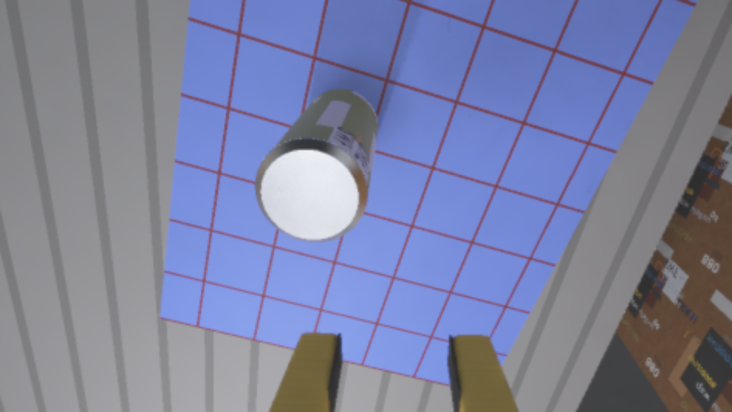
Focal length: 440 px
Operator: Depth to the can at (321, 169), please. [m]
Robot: 0.201 metres.
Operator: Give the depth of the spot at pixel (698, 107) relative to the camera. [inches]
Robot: 12.1 inches from the camera.
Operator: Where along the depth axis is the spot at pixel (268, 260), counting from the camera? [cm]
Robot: The camera is 38.2 centimetres from the spot at pixel (268, 260).
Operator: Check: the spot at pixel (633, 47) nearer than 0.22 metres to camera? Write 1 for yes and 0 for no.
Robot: 0
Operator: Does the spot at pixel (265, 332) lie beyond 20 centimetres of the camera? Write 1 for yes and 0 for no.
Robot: 1
